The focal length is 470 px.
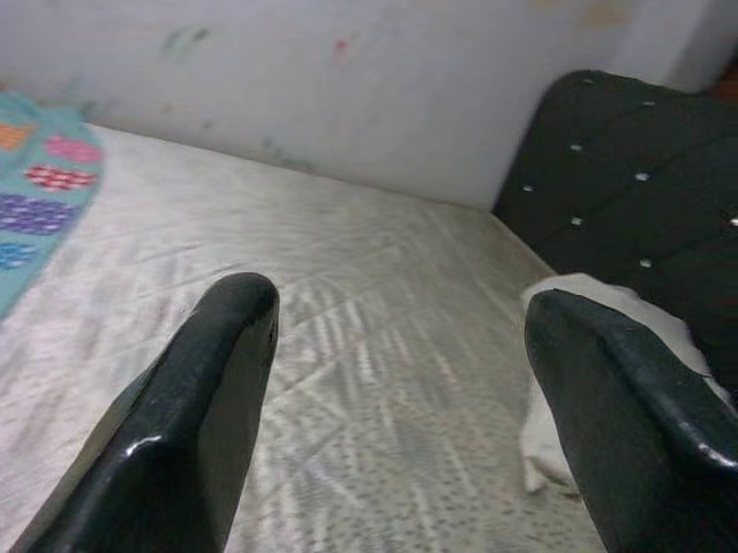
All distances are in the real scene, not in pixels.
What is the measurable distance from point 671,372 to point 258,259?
2.896ft

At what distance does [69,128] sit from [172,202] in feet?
1.276

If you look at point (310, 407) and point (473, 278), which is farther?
point (473, 278)

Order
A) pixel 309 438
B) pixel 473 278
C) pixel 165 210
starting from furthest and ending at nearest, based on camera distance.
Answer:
pixel 473 278
pixel 165 210
pixel 309 438

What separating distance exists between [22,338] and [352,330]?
45.9cm

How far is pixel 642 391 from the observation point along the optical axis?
0.067 metres

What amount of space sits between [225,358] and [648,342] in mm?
66

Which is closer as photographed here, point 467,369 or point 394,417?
point 394,417

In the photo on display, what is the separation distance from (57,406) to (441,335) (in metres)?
0.600

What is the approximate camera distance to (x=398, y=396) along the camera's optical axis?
2.294 feet

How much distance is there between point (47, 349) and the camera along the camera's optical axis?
576mm

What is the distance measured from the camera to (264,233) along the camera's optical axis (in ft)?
3.326

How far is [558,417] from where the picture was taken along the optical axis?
0.090 m

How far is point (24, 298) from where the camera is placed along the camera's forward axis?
0.636 meters

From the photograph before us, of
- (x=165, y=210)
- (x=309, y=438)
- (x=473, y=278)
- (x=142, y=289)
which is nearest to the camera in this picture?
(x=309, y=438)

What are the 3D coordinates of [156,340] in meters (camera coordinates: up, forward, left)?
(-0.088, 0.644, 0.300)

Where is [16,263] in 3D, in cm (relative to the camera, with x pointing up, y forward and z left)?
(2.0, 69.0, 52.7)

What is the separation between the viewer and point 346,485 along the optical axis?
1.767 ft

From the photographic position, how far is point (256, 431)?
0.305 ft

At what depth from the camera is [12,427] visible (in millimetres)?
480

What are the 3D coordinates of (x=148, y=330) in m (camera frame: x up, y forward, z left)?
(-0.075, 0.657, 0.317)

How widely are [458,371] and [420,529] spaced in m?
0.321

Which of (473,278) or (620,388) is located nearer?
(620,388)
